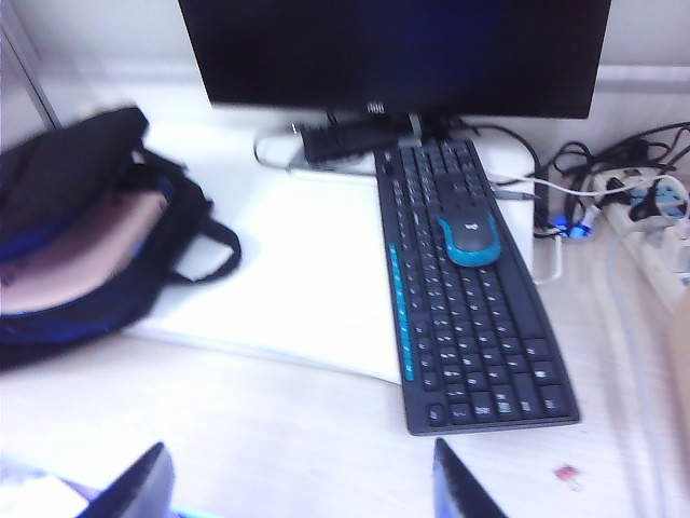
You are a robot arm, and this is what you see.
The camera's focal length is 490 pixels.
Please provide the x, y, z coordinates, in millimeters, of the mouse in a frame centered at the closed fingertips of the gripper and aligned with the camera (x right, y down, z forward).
134, -64, 416

